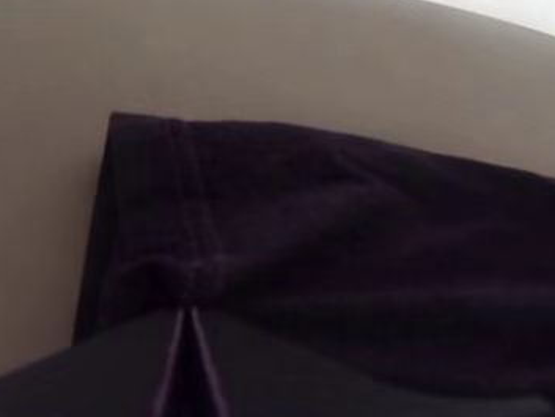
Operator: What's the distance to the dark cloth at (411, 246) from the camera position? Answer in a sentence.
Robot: The camera sees the dark cloth at (411, 246) at a depth of 21.8 cm.
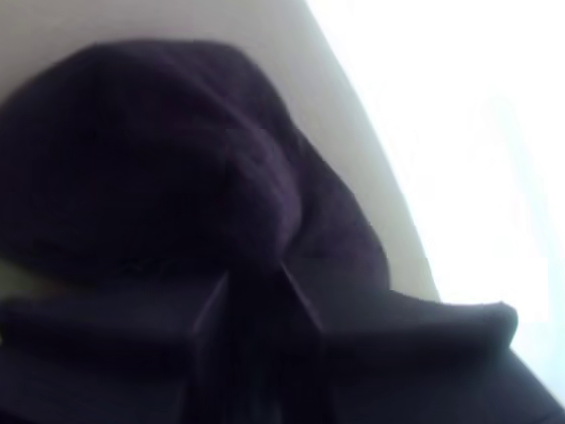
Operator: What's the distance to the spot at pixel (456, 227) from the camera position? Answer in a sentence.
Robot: The camera sees the spot at pixel (456, 227) at a depth of 45.1 cm.
